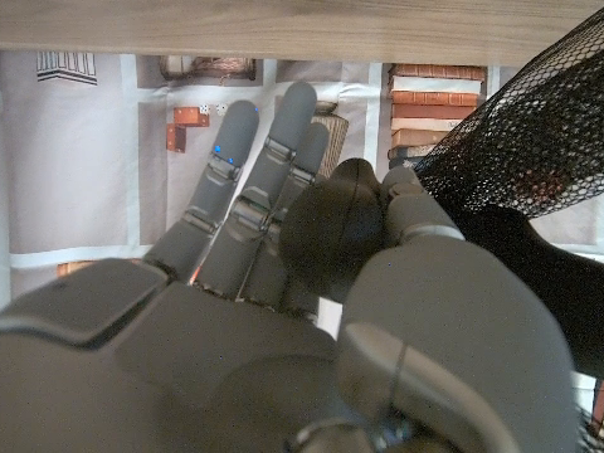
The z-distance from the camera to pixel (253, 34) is 32.0 cm.
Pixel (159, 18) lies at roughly 28.7 cm from the camera.
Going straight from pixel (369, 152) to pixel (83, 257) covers 43.2 cm.
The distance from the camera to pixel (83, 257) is 38.3 cm.
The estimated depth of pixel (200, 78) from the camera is 38.1 cm.
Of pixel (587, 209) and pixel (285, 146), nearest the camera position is pixel (285, 146).
